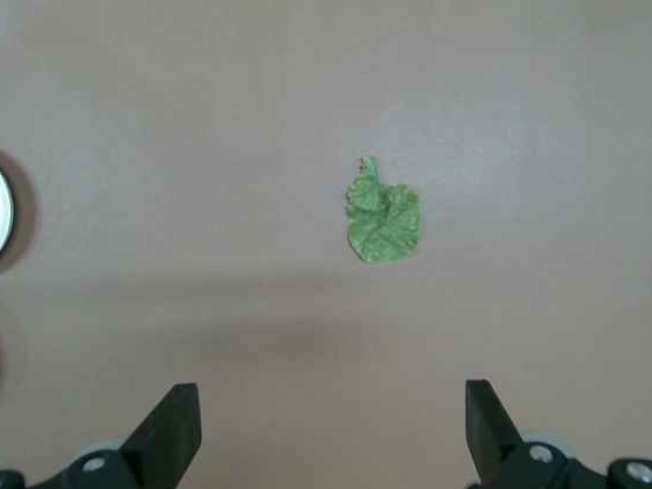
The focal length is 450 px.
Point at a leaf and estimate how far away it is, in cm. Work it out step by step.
Position in the image: (382, 210)
Opposite edges: (348, 209), (418, 209)
Size in pixels = 418 - 348 = 70 px
Real size ≈ 9.7 cm
Distance from the camera = focal length × real size / size in pixels = 450 × 9.7 / 70 = 62.4 cm
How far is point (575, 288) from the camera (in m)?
0.630
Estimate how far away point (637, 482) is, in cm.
9.2
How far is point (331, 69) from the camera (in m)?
0.627
